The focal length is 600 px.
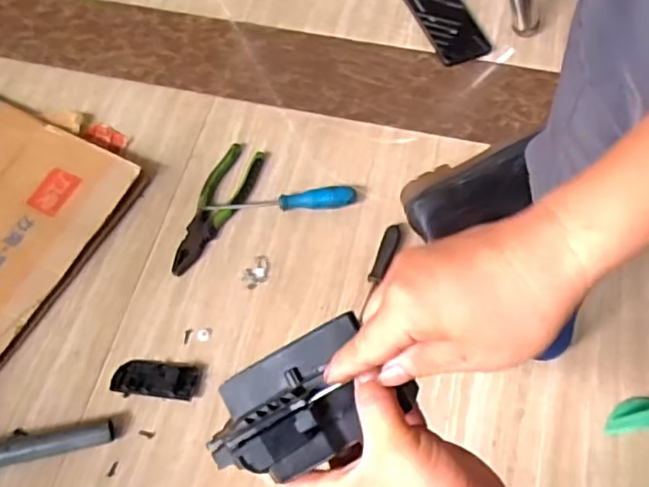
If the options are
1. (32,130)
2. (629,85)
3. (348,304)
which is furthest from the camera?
(32,130)

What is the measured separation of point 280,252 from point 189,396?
8.08 inches

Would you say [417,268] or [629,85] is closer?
[417,268]

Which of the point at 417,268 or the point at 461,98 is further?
the point at 461,98

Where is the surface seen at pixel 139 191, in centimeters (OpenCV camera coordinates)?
(-24.1, -6.8, 78.7)

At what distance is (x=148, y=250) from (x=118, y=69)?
320mm

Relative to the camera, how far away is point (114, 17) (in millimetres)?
953

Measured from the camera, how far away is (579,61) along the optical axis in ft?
1.44

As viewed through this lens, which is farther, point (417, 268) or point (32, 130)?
point (32, 130)

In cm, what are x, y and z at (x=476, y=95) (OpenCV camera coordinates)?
(22.0, -21.3, 87.3)

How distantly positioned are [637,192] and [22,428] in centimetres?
66.7

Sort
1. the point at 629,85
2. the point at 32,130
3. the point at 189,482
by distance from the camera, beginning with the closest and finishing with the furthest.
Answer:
the point at 629,85 → the point at 189,482 → the point at 32,130

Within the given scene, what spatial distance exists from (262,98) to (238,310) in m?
0.33

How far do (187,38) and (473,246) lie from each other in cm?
76.8

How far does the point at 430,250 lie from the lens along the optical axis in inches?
11.92

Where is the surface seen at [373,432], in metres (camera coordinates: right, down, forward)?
(0.027, 0.104, 0.333)

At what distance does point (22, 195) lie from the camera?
781 mm

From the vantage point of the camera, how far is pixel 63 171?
79.8cm

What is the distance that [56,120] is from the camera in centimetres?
85.1

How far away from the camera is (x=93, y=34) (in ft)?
3.08

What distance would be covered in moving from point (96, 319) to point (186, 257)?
13.0 centimetres

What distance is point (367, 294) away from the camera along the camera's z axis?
28.67 inches

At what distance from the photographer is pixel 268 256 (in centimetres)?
76.3
